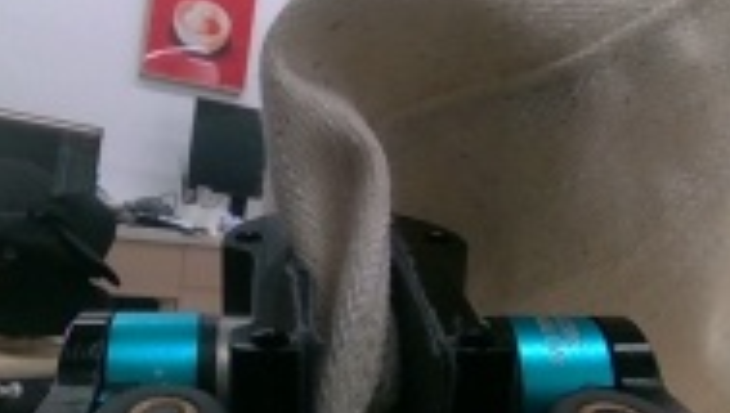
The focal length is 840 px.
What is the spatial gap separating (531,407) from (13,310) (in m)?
1.63

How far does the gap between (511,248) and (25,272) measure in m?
1.56

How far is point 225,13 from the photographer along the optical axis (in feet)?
11.82

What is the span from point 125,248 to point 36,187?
87.2 centimetres

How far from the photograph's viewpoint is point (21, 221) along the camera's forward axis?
5.128ft

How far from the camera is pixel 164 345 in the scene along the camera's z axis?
0.282ft

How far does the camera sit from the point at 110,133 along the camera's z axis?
3087 mm

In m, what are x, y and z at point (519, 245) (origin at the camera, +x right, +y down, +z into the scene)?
(0.026, 0.007, 0.147)

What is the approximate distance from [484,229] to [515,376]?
6.1 cm

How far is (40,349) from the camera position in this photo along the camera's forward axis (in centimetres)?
161.0

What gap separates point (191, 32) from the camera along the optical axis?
350.7 cm

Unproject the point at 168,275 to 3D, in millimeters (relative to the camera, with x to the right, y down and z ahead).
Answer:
(-684, 241, 2837)

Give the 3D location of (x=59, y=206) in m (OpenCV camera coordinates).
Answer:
(-0.605, -0.001, 1.603)

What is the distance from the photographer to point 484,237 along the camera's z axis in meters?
0.15

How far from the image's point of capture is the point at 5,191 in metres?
1.81

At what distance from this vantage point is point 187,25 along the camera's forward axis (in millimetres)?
3487
